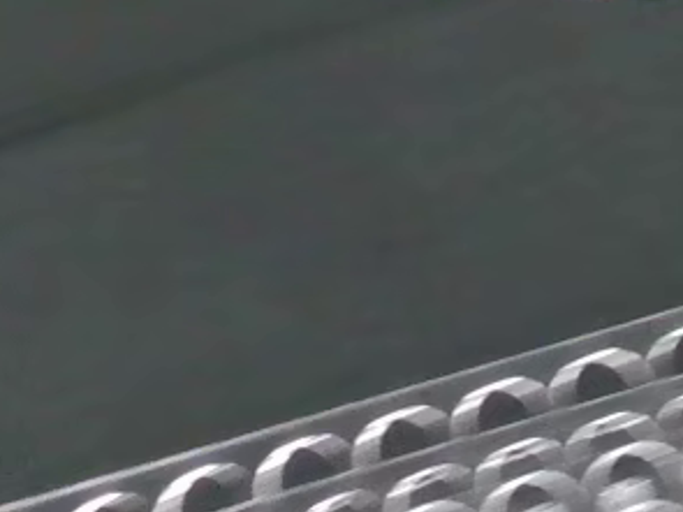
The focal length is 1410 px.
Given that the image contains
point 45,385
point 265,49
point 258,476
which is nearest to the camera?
point 258,476

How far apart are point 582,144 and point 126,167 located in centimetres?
15.0

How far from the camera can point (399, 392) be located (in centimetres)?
40.3

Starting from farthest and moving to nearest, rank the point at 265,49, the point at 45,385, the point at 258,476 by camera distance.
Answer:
the point at 265,49 > the point at 45,385 > the point at 258,476

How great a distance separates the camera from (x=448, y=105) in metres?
0.457

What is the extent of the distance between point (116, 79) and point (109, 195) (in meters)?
0.048

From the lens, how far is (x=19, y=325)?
44.9 centimetres

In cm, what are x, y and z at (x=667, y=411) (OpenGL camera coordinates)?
(8.9, -4.3, -38.2)

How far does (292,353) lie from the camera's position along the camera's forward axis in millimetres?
422

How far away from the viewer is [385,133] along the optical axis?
1.497 feet

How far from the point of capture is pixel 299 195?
45.1 centimetres

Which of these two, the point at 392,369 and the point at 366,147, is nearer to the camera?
the point at 392,369

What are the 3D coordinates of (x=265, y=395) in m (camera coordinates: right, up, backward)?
(-0.022, -0.040, -0.418)

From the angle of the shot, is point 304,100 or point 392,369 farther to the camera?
point 304,100

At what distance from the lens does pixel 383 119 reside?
45.9 cm

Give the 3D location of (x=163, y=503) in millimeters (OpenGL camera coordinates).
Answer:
(-48, -67, -398)

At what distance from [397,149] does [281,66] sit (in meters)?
0.057

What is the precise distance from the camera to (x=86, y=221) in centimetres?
46.5

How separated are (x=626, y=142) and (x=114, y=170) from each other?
167 millimetres

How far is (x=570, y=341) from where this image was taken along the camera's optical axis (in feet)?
1.308

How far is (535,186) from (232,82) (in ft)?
0.376
